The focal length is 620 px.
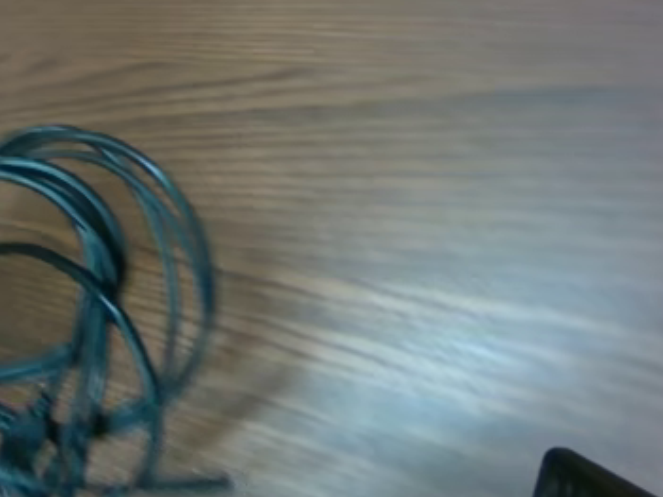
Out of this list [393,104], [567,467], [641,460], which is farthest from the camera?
[393,104]

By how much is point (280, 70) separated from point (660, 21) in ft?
0.648

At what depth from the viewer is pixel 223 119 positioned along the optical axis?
14.51 inches

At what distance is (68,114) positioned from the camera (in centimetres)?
39.6

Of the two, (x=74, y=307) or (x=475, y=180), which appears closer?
(x=475, y=180)

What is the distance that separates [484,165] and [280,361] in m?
0.147

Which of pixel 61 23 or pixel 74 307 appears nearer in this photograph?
pixel 74 307

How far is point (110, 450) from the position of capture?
1.088 ft

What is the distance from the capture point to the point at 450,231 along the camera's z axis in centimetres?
32.4

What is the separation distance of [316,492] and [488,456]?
8.4 cm

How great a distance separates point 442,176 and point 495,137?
0.109ft

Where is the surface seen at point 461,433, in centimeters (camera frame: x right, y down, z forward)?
(6.0, 8.7, 29.9)

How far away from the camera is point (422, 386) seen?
30.8cm

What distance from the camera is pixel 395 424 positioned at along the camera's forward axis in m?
0.306

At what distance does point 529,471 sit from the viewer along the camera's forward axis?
28.9 cm

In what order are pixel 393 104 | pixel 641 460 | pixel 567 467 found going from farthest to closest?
pixel 393 104
pixel 641 460
pixel 567 467

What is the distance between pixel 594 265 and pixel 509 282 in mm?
38

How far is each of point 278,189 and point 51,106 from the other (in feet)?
0.596

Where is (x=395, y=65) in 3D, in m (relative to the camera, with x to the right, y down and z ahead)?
(0.035, -0.103, 0.354)

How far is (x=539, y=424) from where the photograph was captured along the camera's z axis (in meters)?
0.293

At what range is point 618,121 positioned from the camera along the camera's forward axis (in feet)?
1.051

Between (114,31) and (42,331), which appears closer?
(42,331)

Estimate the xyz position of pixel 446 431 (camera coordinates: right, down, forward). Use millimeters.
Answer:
(53, 87, 300)
